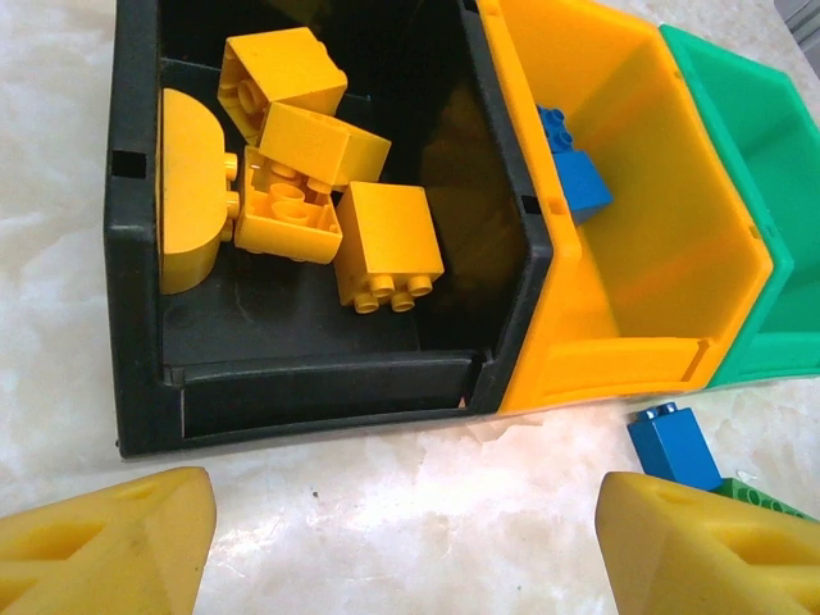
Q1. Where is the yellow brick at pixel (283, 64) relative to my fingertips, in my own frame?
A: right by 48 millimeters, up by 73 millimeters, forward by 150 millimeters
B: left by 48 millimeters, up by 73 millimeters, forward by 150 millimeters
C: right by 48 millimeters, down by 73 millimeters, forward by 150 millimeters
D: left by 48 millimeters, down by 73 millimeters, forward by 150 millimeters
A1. B

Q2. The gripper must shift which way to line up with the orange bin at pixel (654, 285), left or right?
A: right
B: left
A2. A

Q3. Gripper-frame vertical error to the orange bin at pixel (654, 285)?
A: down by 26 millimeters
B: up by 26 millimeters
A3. A

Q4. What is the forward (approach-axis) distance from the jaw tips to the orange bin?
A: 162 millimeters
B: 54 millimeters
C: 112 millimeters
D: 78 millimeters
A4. A

